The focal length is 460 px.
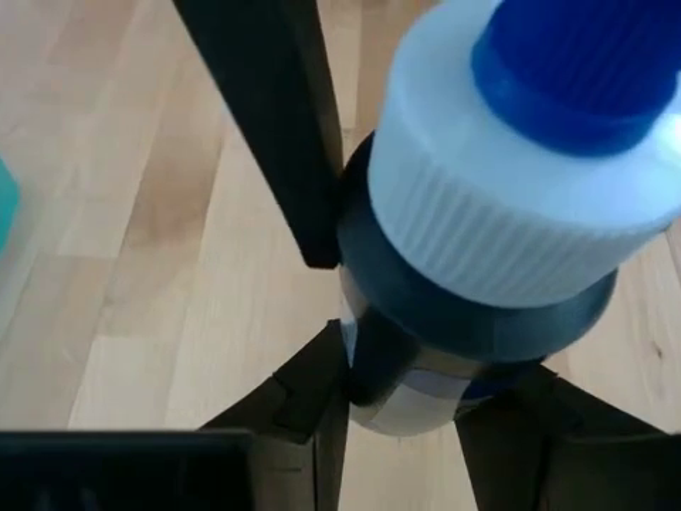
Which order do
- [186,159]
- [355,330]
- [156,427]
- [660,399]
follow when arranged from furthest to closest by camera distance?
[186,159]
[660,399]
[156,427]
[355,330]

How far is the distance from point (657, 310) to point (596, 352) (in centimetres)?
6.1

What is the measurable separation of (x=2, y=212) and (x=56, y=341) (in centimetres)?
8.6

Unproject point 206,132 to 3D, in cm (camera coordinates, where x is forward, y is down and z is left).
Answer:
(33.9, -8.9, 9.7)

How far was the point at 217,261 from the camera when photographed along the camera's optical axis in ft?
0.960

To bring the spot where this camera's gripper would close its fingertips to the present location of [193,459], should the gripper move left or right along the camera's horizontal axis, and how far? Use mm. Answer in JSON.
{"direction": "left", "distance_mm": 26}

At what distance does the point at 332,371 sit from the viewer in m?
0.078

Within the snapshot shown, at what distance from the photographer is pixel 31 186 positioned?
308 millimetres

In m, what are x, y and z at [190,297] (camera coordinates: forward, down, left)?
(0.281, 0.025, 0.090)

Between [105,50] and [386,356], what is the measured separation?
1.319 feet

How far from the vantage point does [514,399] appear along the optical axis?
7.0cm

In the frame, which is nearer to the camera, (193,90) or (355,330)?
(355,330)

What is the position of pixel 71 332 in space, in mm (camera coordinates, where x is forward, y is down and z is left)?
(266, 44, 153)

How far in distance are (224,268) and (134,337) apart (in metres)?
0.064

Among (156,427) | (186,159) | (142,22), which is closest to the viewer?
(156,427)

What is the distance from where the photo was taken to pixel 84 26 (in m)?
0.379

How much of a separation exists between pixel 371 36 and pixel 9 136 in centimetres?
28.8

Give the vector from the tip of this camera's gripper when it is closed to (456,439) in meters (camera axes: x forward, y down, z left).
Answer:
(0.144, 0.083, -0.050)

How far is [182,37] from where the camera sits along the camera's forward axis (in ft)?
1.251

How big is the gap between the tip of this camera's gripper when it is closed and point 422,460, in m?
0.168

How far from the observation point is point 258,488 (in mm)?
37

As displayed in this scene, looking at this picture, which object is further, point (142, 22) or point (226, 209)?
point (142, 22)

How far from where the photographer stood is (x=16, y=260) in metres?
0.284

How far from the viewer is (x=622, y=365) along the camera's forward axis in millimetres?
280

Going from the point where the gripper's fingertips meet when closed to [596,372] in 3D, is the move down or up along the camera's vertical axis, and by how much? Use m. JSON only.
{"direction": "down", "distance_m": 0.053}

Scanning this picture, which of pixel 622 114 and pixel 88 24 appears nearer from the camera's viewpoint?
pixel 622 114

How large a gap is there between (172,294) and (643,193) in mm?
276
